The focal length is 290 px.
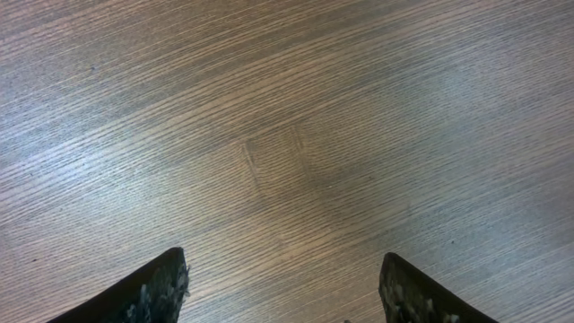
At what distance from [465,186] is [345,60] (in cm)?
14.0

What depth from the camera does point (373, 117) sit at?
21.5cm

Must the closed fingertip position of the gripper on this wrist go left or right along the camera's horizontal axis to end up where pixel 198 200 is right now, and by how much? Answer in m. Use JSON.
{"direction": "left", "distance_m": 0.061}

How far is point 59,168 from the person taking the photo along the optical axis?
186 mm

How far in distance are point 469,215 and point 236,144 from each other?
0.197 meters

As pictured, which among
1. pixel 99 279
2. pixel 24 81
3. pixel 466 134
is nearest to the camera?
pixel 24 81

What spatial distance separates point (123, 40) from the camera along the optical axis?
0.183 meters

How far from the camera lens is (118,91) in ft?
0.610

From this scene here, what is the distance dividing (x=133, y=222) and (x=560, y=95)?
34.6cm

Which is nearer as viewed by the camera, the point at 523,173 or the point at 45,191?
the point at 45,191

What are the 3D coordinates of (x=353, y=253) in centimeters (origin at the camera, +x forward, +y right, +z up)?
(22.6, 5.2, -7.1)

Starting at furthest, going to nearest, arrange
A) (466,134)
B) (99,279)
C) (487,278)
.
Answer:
(487,278), (466,134), (99,279)

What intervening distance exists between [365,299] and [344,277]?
0.027 meters

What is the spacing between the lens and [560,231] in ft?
0.836

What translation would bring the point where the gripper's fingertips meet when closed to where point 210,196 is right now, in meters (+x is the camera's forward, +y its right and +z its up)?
(0.108, -0.053, 0.010)

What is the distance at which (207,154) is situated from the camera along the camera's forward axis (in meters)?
0.199

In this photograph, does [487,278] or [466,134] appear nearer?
[466,134]

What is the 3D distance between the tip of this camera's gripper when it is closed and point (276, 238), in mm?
121

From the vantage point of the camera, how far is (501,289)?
253 millimetres

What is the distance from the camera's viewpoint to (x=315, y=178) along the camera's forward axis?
0.213 meters

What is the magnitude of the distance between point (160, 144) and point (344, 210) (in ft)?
0.457

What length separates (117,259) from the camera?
0.651 ft

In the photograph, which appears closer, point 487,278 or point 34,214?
point 34,214

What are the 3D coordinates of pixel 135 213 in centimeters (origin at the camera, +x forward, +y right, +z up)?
(19.7, -10.3, -3.5)

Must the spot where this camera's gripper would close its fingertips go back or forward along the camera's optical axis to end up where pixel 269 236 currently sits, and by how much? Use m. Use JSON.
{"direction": "forward", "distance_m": 0.118}

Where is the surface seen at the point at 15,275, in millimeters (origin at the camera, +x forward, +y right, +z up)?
(190, -179, -75)

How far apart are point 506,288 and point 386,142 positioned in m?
0.177
